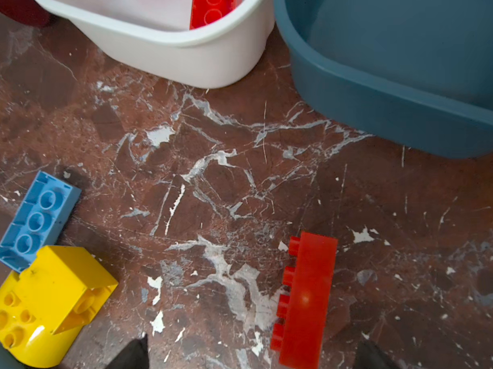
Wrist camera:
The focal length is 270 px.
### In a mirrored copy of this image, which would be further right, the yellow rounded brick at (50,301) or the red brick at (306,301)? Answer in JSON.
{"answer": "the yellow rounded brick"}

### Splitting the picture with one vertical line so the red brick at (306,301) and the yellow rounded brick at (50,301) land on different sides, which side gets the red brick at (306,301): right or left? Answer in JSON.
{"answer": "right"}

